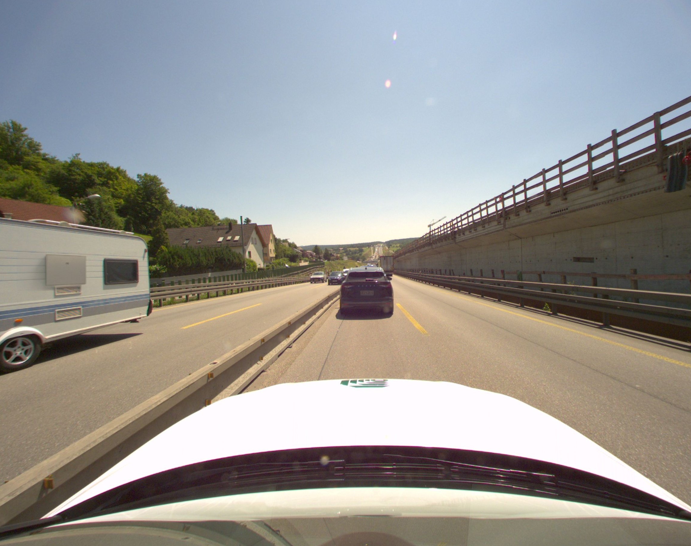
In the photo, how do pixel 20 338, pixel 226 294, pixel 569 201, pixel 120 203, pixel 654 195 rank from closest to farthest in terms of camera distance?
pixel 20 338 → pixel 654 195 → pixel 569 201 → pixel 226 294 → pixel 120 203

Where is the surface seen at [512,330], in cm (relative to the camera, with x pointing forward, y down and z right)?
(671, 135, 396)

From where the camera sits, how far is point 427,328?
287 inches

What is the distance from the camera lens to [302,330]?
7.04 metres

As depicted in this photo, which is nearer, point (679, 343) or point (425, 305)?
point (679, 343)

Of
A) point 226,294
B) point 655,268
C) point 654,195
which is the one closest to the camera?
point 654,195

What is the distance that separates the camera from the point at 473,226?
72.4ft

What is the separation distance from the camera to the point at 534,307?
36.7 feet

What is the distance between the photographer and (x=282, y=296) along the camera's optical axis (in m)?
18.8

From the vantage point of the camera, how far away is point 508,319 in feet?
26.5

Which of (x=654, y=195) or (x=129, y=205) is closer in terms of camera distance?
(x=654, y=195)

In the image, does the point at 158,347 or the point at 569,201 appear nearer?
the point at 158,347

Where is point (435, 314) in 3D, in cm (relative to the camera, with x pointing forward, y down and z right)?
(937, 134, 295)

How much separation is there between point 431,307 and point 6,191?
70700mm

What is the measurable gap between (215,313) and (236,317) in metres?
1.71

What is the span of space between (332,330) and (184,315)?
6478 mm

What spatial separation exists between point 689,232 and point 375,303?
9.69 meters

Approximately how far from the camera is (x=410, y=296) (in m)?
15.9

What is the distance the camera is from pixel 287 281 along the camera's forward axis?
34.4m

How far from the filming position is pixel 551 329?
6.80 metres

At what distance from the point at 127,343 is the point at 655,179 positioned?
48.6ft

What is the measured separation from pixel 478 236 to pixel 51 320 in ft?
74.4

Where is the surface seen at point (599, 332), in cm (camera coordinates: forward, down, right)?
(625, 132, 569)
